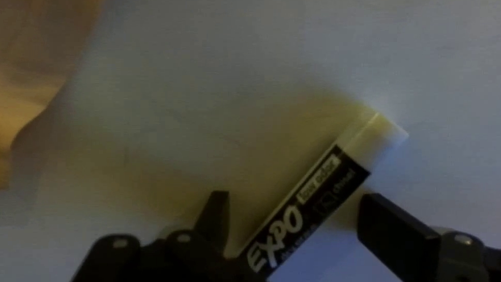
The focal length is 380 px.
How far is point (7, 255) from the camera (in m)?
0.171
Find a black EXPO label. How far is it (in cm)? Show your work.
Location: (337, 176)
Endpoints: (286, 199), (317, 227)
Span in the image = sqrt((317 - 286)**2 + (227 - 199)**2) = 42 px
Actual span ~ 1.6 cm
Distance from the camera = focal length * actual span / span in the image = 380 * 1.6 / 42 = 14.5 cm
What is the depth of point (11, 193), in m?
0.160
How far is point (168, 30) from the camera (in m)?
0.134
